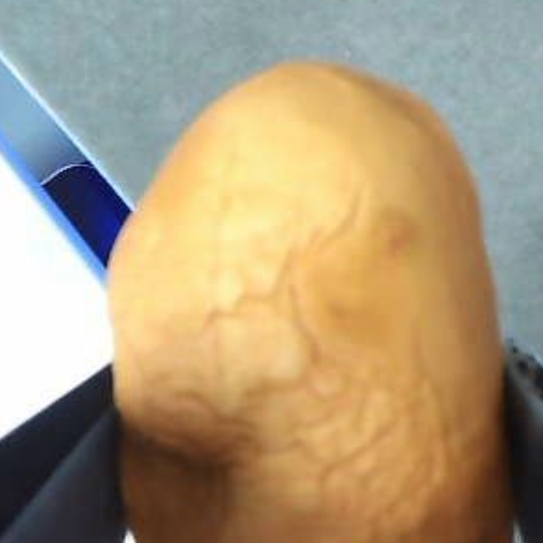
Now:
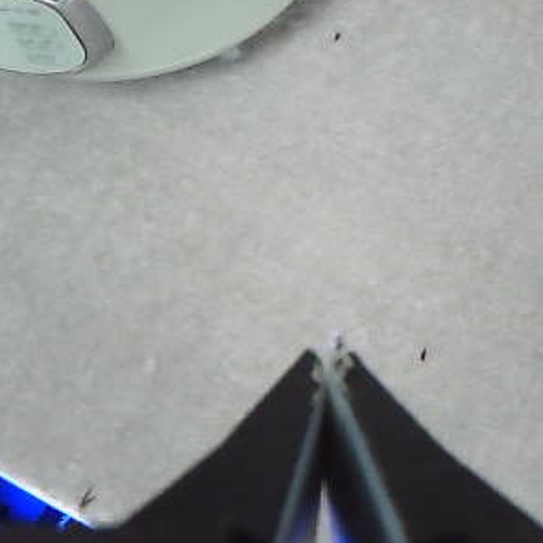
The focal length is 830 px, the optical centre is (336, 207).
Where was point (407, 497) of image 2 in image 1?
on the gripper
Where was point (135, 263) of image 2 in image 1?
hidden
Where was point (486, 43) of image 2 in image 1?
out of view
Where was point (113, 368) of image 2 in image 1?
hidden
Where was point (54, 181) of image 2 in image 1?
[365, 11]
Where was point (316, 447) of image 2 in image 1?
on the gripper
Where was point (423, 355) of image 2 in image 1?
out of view
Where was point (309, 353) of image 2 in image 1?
on the gripper
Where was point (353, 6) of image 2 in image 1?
out of view
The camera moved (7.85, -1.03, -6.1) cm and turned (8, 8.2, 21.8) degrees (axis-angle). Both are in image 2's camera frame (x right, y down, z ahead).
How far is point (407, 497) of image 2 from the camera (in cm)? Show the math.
In image 1: it moves with the camera, so can't triangulate
Depth by eye ~ 8.5 cm
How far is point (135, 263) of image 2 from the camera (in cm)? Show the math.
In image 1: hidden, so can't triangulate
Depth by eye ~ 39.6 cm
